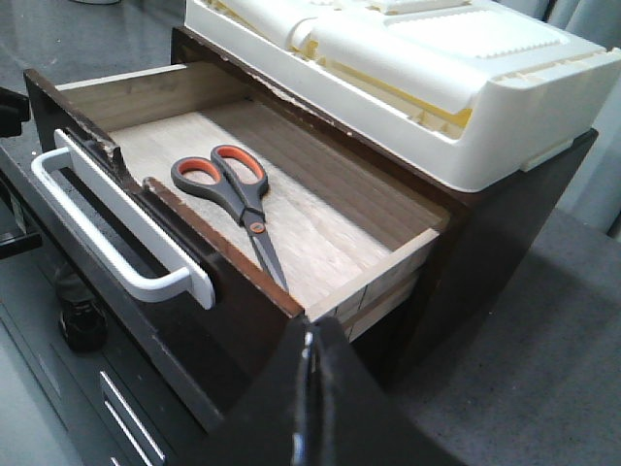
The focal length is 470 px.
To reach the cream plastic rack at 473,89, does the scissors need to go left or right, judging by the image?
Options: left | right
right
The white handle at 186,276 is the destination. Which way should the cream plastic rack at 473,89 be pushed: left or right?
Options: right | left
left
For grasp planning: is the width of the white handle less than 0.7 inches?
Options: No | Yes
No
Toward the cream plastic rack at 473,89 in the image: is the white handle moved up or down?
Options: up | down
up
